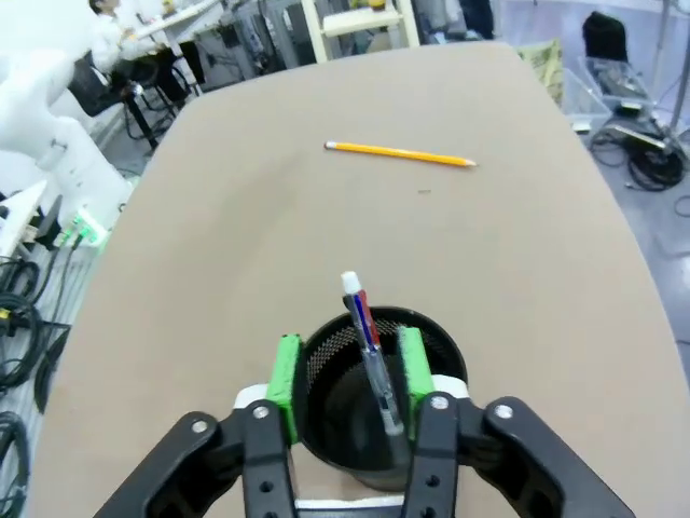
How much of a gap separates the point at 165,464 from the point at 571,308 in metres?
0.282

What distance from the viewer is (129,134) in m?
2.575

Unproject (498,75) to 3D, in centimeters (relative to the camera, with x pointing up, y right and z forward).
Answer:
(27.3, 21.7, 48.1)

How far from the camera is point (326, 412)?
0.652 ft

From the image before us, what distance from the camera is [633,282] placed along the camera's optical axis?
257 mm

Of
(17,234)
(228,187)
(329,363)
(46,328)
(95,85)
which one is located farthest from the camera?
(95,85)

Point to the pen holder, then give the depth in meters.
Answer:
(437, 340), 0.174 meters

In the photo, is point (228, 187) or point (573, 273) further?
point (228, 187)

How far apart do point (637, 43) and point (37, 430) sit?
4018 millimetres

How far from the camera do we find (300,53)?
7.213 feet

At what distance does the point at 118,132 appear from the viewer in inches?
107.84

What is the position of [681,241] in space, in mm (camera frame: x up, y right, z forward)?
(106, 1365, 1161)

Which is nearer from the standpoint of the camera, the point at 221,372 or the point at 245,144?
the point at 221,372

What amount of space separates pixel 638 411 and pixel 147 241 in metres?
0.515

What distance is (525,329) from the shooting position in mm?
263

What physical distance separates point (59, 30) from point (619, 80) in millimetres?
3802

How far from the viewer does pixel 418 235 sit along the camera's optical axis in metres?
0.340

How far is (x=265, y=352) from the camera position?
303mm
